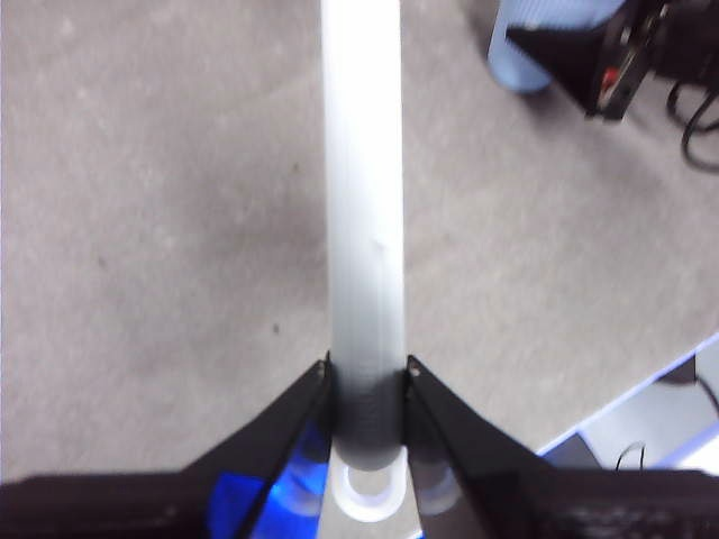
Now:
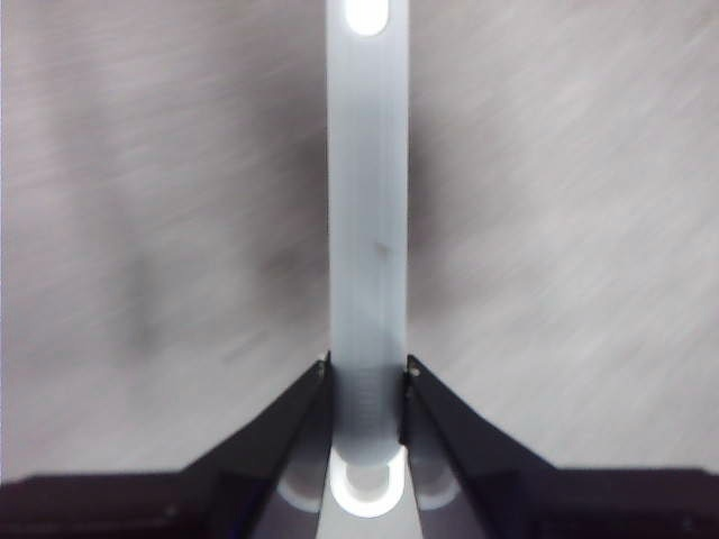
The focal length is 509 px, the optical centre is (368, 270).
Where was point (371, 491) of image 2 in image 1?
moved
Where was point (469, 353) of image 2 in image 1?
[418, 301]
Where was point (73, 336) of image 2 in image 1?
[152, 353]
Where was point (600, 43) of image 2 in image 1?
[451, 91]
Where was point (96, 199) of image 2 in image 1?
[145, 261]
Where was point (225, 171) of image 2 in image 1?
[228, 223]
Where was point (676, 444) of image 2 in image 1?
[564, 326]
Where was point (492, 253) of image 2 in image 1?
[417, 235]
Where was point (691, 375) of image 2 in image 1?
[561, 282]
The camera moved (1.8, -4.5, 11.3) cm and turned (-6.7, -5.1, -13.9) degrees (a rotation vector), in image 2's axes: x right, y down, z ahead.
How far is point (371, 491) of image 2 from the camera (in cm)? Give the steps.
Same point in image 1: it moved, so can't triangulate
Estimated depth ≈ 12.5 cm
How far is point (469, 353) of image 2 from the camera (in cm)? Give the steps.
Same point in image 1: (418, 301)
Lens distortion: small
With the camera's turn undone = (418, 301) rotated by (6.7, 5.1, 13.9) degrees = (462, 259)
Disparity in y = 259 − 353 = -94 px
Pixels from centre = 259 − 270 = -11 px
Depth = (focal length × move down − pixels from centre × move ahead) / disparity = (509 × (-4.5) − (-11) × 11.3) / (-94) = (-2290.5 − (-124.3)) / (-94) = -2166.2 / (-94) = 23.0 cm
